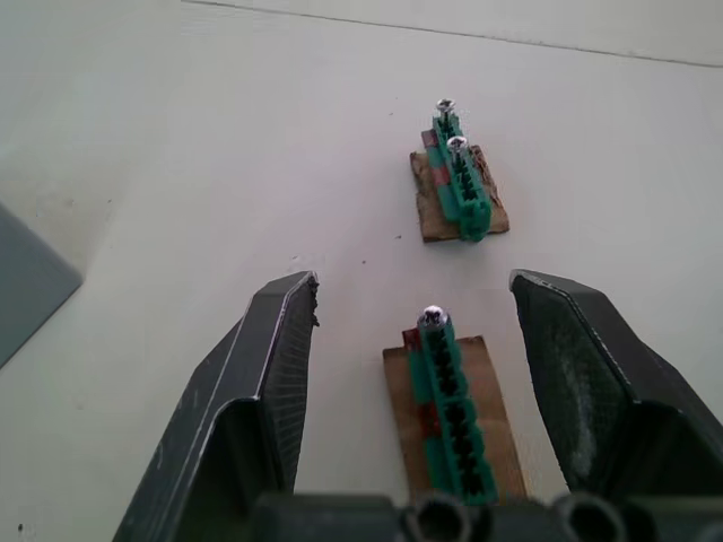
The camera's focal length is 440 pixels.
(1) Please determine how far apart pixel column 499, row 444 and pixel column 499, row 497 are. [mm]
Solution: 11 millimeters
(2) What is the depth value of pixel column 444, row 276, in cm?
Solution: 13.1 centimeters
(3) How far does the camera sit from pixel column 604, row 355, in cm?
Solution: 6.4 centimeters
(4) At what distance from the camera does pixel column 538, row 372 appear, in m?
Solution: 0.091 meters
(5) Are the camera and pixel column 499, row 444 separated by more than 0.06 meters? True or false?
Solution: true
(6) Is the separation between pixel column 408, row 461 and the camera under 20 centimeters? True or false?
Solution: true
